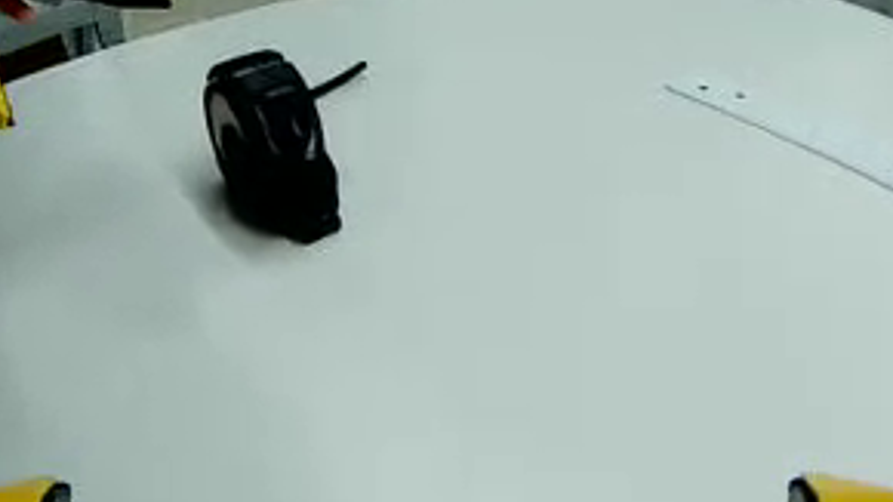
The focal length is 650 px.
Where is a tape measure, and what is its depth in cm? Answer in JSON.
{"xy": [272, 140], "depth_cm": 32.6}
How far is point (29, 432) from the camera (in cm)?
22.1
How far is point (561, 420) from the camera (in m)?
0.242
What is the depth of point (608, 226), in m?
0.356
